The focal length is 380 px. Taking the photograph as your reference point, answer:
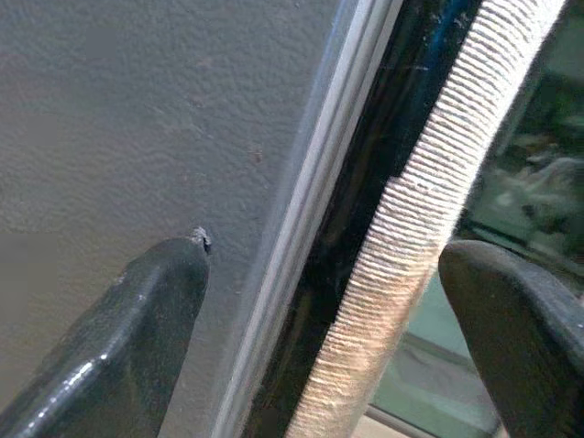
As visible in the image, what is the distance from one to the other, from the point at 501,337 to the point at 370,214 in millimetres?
37

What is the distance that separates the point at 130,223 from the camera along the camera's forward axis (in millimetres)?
110

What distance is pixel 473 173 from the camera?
91 millimetres

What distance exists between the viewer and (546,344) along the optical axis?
61 millimetres

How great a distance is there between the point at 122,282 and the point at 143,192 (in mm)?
43

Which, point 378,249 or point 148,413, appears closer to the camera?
point 148,413

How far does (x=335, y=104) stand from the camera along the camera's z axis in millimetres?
87

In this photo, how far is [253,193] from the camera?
98 mm

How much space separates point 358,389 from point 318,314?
31 millimetres

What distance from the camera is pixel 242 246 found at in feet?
0.336

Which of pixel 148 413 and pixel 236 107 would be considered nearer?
pixel 148 413

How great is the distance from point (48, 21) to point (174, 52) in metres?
0.042

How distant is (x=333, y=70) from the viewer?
0.086 m

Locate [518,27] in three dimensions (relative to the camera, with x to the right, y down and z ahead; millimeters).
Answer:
(48, -40, 78)

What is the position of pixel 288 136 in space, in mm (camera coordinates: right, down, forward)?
(-1, -20, 92)

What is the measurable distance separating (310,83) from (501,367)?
0.074 meters

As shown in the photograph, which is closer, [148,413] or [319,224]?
[148,413]

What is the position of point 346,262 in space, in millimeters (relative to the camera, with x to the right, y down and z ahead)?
(13, 11, 93)

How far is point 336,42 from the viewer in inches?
3.32

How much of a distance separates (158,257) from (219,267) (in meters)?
0.027

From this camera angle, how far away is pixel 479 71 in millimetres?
79
